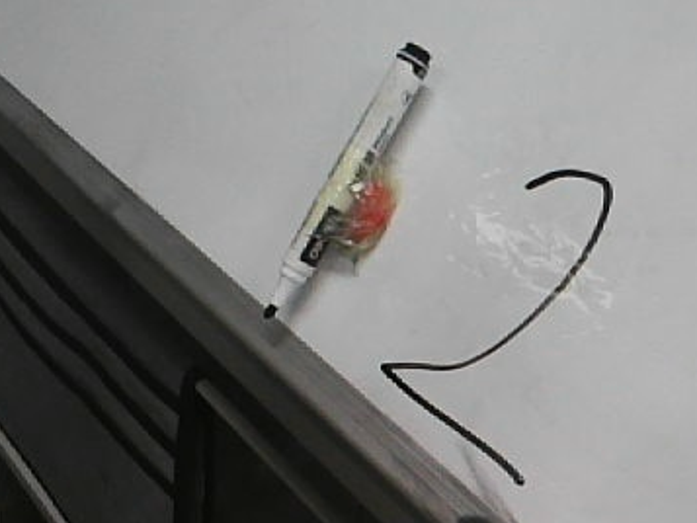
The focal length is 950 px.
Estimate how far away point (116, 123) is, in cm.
55.9
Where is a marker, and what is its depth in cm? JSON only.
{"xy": [377, 125], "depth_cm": 42.2}
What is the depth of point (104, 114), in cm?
56.7
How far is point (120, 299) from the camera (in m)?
0.648
